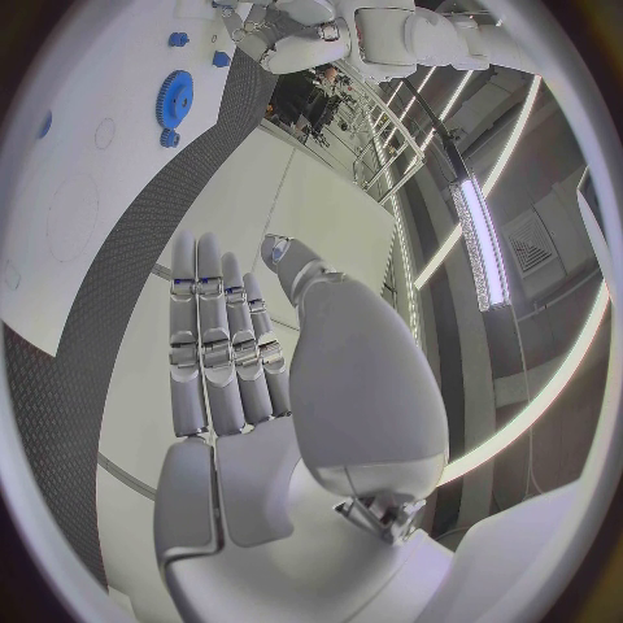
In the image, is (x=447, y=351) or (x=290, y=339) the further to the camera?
(x=447, y=351)

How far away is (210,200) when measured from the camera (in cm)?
96.7

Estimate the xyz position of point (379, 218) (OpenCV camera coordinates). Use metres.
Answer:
(0.601, -0.601, 1.271)

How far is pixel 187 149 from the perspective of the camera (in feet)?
0.664

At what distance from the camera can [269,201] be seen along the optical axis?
1077mm

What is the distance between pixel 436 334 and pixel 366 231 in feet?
5.839

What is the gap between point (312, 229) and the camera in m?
1.186

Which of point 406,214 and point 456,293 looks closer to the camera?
point 456,293

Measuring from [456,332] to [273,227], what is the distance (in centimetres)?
243.6

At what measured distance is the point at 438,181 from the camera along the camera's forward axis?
217.9 centimetres

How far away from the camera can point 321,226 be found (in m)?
1.196

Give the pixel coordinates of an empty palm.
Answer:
(248, 391)

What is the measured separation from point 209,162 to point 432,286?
287.7 cm

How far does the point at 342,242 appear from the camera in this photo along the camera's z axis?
125.0 cm

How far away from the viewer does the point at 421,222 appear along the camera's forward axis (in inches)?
94.90

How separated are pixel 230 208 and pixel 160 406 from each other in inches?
42.31

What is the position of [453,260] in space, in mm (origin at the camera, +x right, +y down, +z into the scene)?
(2105, -583, 1923)

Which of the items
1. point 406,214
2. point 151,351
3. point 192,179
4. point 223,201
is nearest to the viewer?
point 192,179
